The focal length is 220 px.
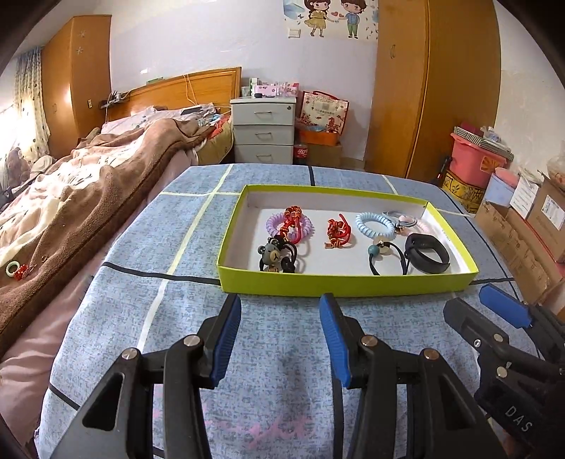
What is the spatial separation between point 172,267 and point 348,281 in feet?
0.56

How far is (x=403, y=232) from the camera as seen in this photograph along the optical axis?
252 mm

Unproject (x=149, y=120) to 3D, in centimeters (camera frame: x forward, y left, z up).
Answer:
(119.1, 94.1, 89.0)

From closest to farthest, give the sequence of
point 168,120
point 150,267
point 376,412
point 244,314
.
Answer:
point 376,412 < point 244,314 < point 150,267 < point 168,120

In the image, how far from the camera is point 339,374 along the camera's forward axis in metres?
0.07

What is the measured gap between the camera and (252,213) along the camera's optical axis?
0.28 meters

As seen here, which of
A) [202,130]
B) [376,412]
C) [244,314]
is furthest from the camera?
[202,130]

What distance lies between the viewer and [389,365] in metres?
0.06

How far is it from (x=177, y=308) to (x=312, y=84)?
1758 millimetres

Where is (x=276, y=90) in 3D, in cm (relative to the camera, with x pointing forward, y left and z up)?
(125.4, 1.7, 107.1)

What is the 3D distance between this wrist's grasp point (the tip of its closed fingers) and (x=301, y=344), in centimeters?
5.2

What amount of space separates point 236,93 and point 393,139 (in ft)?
3.79

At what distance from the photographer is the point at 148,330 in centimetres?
14.9

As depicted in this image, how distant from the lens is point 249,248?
0.756 ft

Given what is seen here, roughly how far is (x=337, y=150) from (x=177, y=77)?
145.3cm

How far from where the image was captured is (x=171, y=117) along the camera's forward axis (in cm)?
121.5

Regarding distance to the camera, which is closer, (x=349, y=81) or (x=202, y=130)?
(x=202, y=130)

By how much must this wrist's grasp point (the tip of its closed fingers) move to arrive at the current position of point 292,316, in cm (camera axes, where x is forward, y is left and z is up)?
(4.2, -1.2, -2.6)

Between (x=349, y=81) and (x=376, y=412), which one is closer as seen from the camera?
(x=376, y=412)

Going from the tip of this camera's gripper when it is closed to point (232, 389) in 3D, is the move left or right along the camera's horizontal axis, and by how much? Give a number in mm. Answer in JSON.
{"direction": "left", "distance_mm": 32}

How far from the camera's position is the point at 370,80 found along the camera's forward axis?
4.044 feet

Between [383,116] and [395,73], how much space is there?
13.32 inches

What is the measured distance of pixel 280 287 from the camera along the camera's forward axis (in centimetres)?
17.5

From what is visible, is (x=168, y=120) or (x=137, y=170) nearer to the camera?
(x=137, y=170)

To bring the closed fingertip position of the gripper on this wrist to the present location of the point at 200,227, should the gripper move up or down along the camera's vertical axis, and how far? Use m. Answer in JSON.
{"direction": "up", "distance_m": 0.054}

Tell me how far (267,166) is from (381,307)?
12.92 inches

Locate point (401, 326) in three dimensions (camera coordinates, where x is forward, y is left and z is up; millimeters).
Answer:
(161, -109, -74)
